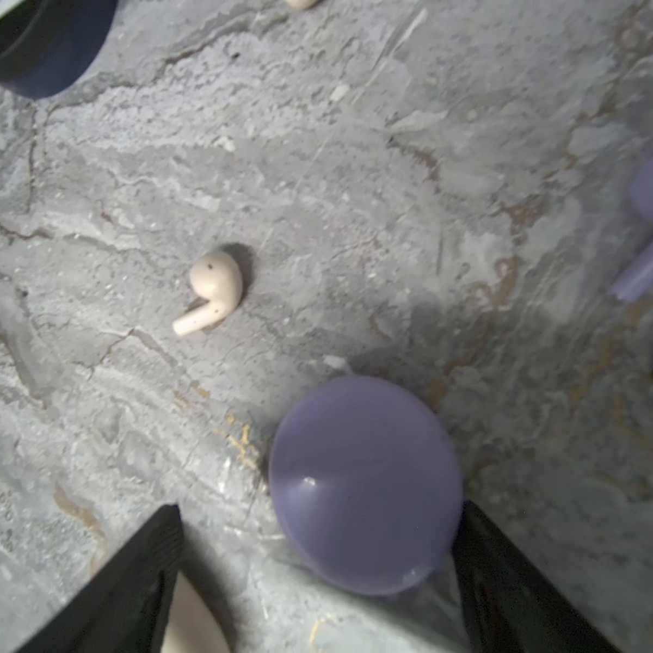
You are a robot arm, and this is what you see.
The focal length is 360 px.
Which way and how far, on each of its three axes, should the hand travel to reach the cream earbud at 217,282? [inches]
left 1; up 2; forward 2
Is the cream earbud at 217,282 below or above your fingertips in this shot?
above
